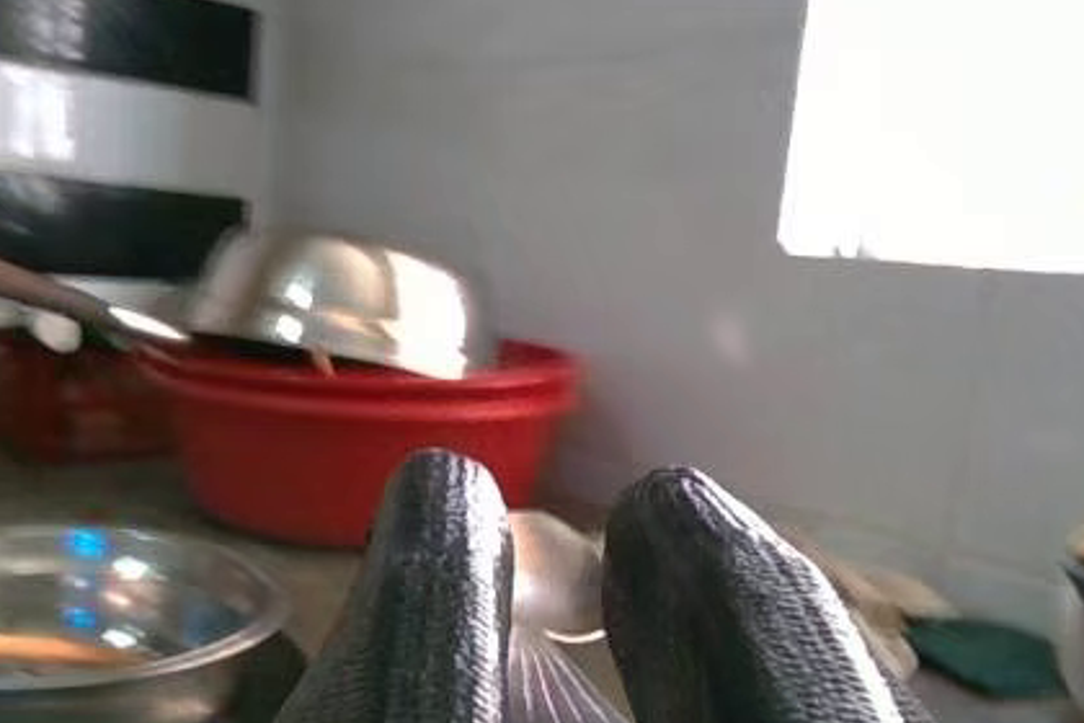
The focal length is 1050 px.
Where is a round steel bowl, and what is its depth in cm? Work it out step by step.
Pixel: (292, 290)
Edges: (206, 272), (485, 324)
Apparent span = sqrt((485 - 206)^2 + (324 - 272)^2) = 284 px
Real span ≈ 17.2 cm
Depth = focal length * real span / apparent span = 1050 * 17.2 / 284 = 63.6 cm
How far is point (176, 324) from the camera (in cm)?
58.9
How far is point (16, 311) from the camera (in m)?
0.611
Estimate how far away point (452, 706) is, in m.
0.063
